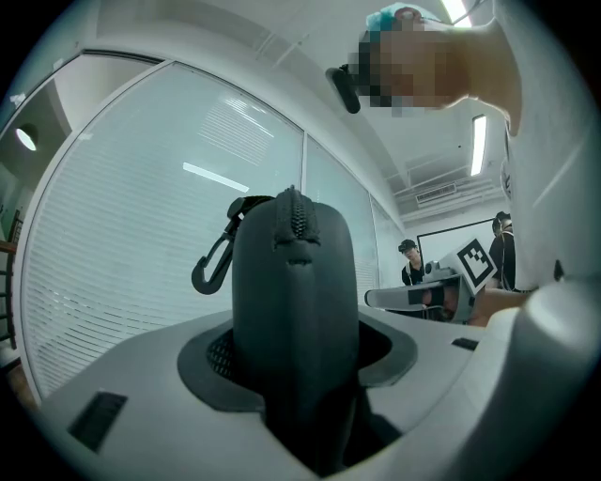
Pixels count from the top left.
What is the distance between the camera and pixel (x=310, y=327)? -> 0.06 m.
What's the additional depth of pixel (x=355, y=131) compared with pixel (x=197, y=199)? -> Something like 1.36 m.
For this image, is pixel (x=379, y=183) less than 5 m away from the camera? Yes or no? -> Yes.
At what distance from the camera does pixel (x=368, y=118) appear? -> 1.52 m or so.
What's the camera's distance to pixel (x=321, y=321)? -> Pixel (x=321, y=321) sits about 0.06 m away.
